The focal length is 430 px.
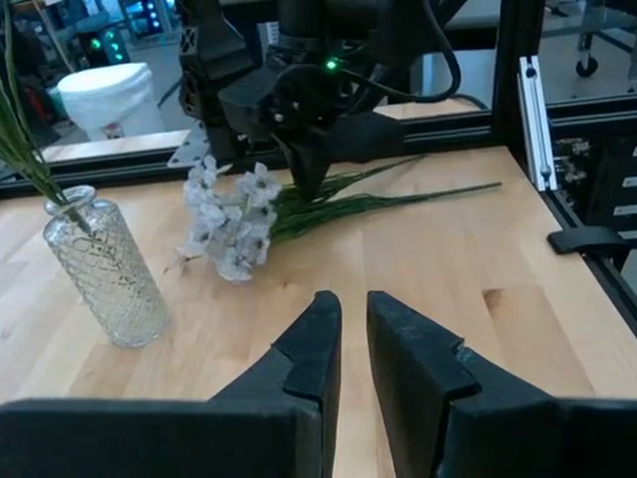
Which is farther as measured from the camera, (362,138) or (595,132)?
(595,132)

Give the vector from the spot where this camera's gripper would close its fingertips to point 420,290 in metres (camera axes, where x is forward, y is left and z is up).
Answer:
(0.257, -0.077, -0.023)

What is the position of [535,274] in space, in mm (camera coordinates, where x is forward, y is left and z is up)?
(361, -182, -30)

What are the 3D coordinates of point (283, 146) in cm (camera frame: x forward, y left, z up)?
(37.1, 3.1, 7.9)

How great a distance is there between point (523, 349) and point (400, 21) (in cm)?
24.3

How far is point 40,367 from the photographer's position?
357mm

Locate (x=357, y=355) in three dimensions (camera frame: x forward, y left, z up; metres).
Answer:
(0.321, -0.029, -0.087)

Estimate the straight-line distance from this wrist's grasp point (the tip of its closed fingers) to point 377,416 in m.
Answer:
0.198

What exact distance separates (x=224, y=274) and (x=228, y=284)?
12 millimetres

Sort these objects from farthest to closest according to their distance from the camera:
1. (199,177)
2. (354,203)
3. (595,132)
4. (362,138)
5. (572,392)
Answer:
1. (595,132)
2. (354,203)
3. (199,177)
4. (362,138)
5. (572,392)

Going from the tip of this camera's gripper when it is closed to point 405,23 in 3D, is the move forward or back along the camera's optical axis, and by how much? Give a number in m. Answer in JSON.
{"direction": "forward", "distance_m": 0.184}

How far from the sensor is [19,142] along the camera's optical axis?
0.250 meters

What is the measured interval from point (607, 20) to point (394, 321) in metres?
3.477

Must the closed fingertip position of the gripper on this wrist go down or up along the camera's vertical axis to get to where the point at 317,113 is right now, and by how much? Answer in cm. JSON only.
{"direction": "up", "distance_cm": 12.3}

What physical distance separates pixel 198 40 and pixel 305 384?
1.640 ft

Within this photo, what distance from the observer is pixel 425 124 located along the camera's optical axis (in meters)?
0.589

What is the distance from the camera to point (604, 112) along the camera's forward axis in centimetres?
55.5

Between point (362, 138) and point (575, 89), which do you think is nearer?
point (362, 138)

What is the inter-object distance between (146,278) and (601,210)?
576 mm

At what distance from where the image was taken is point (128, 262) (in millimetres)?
336

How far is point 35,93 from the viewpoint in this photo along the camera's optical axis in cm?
332.5

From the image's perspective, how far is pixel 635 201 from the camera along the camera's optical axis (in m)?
0.569

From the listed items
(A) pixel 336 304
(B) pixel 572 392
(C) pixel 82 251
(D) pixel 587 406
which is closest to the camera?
(D) pixel 587 406

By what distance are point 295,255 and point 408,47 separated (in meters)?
0.215

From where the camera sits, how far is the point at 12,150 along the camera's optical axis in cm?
25.2

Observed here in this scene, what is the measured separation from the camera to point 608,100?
22.00 inches

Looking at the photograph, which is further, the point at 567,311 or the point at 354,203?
the point at 354,203
